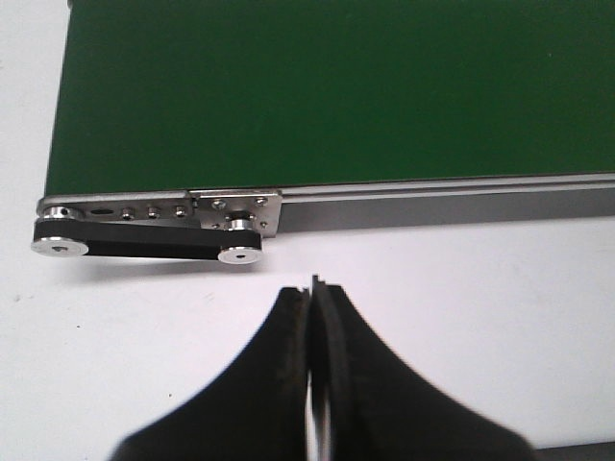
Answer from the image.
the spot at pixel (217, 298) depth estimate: 31.3 cm.
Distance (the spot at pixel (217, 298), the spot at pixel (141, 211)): 8.0 cm.
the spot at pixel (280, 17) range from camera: 32.8 cm.
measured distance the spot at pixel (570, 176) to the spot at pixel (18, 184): 36.9 cm.
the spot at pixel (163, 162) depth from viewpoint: 27.4 cm.
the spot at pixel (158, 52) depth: 30.7 cm.
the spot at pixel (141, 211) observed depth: 26.9 cm.
